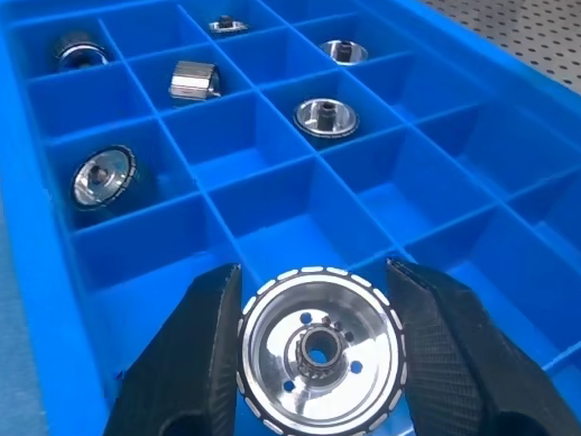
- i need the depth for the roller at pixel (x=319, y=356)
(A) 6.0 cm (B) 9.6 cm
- B
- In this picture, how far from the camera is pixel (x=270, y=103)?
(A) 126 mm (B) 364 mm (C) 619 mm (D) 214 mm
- D
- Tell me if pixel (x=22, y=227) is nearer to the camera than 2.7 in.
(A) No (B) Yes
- A
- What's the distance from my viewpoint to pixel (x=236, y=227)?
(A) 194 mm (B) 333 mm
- A
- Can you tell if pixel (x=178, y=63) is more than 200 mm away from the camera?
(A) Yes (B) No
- A
